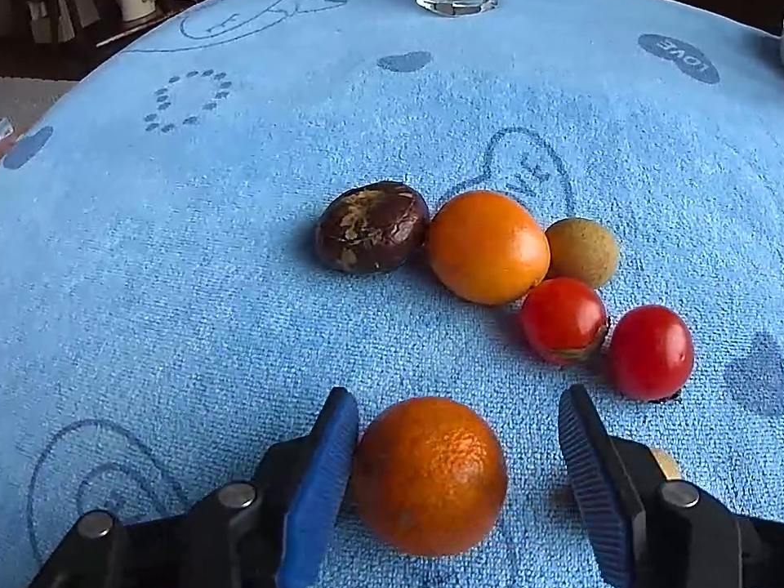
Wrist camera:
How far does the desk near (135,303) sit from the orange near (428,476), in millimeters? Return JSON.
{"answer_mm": 129}
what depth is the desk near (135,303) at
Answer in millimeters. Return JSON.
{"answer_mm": 156}
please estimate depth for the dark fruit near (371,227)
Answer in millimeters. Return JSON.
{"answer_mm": 162}
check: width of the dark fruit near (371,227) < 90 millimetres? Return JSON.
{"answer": true}
